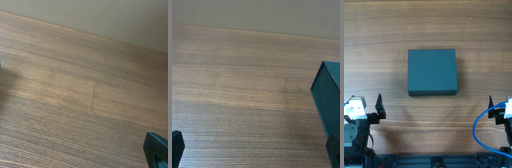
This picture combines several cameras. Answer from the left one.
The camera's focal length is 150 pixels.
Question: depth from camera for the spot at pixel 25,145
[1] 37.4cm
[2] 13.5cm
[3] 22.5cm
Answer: [3]

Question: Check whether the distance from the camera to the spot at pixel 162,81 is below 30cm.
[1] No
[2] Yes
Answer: [1]

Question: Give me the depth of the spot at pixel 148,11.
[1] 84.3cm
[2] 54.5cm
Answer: [2]

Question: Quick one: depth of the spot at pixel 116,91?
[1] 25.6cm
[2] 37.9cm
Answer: [2]

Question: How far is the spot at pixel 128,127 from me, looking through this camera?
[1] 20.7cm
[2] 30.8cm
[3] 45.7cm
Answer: [2]

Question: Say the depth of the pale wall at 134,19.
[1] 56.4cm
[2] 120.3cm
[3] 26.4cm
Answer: [1]

